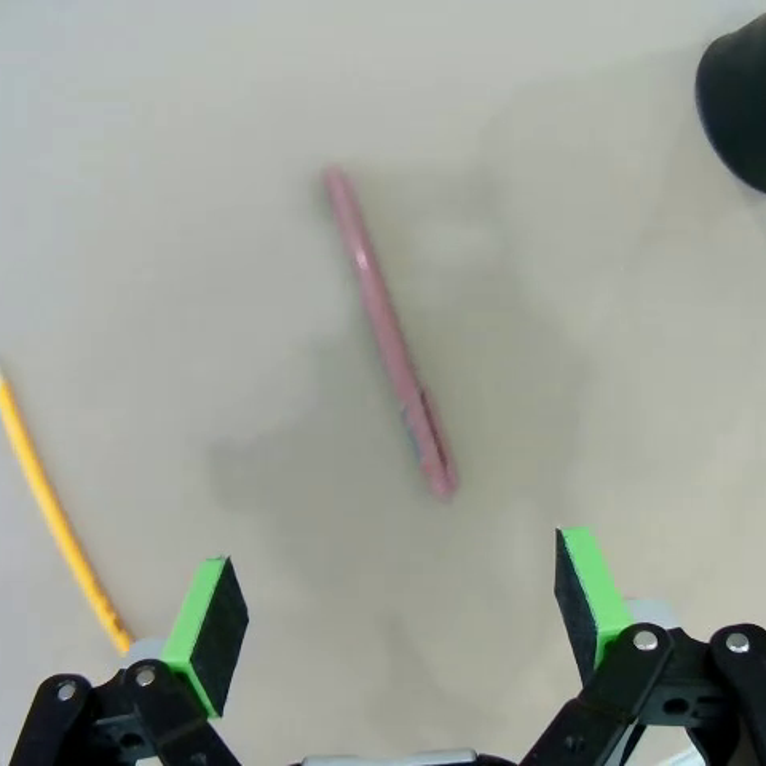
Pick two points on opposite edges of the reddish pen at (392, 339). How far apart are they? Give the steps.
Real span ≈ 14.5 cm
Edge pixels: (331, 167), (448, 497)
Span in the image = √((448 - 331)² + (497 - 167)²) = 350 px
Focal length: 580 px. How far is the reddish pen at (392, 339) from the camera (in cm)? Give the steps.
Distance from the camera = focal length × real span / span in the image = 580 × 14.5 / 350 = 24.0 cm
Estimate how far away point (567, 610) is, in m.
0.13
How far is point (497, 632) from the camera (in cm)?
26.0
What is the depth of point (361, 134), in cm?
21.7
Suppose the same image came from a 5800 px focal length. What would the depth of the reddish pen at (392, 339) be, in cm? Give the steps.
Distance from the camera = focal length × real span / span in the image = 5800 × 14.5 / 350 = 240.3 cm
